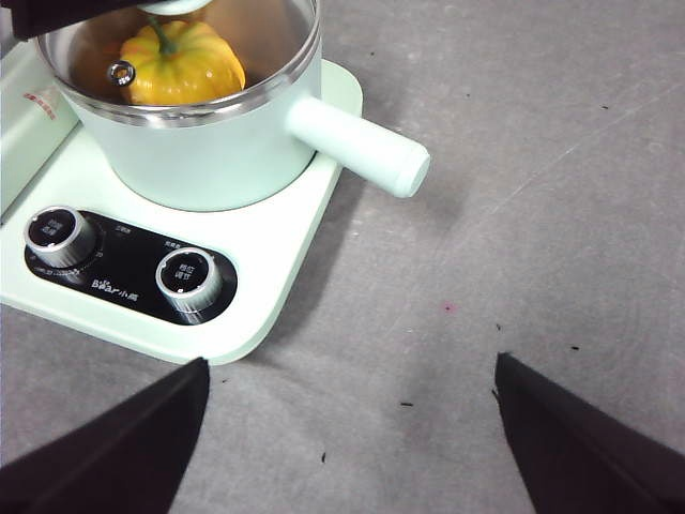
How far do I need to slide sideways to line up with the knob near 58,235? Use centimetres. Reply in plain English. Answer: The left/right gap between the gripper fingers and the knob near 58,235 measures 17.1 cm left.
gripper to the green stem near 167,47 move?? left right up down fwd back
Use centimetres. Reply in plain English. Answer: Your fingertips get to the green stem near 167,47 if you move the hand 12.0 cm left, 8.4 cm up and 23.9 cm forward.
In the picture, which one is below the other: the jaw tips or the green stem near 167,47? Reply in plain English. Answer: The jaw tips appear below the green stem near 167,47 in the picture.
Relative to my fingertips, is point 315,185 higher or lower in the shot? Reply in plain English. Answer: Point 315,185 is higher in the shot.
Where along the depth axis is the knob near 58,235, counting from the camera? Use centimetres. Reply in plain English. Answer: The camera depth at the knob near 58,235 is 28.2 cm.
